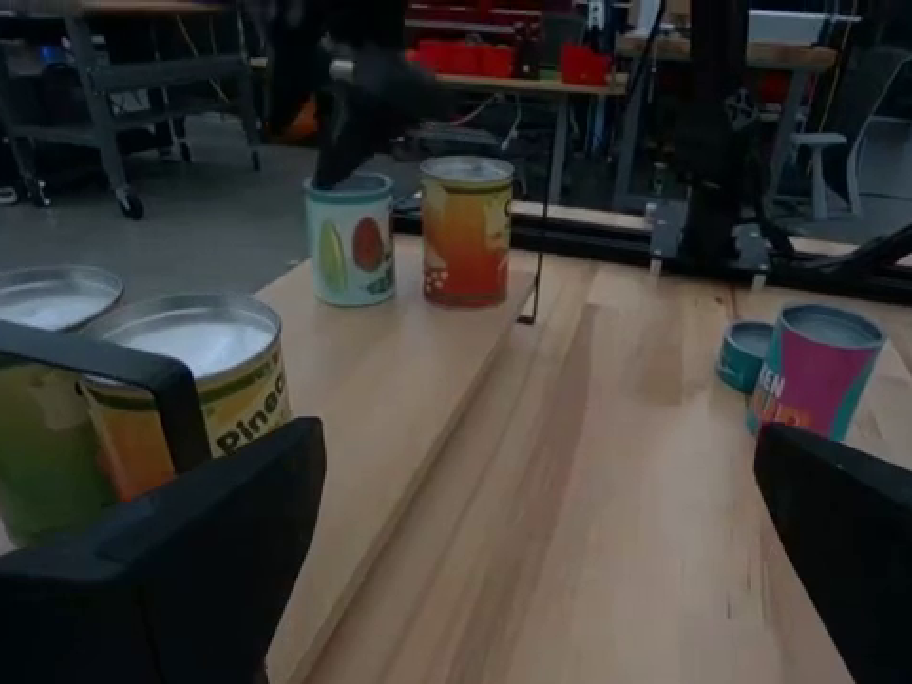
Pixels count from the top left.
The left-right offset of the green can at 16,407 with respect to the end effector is 7 inches left.
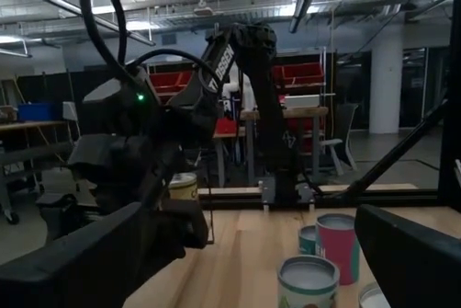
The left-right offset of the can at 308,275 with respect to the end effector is 3 inches right.
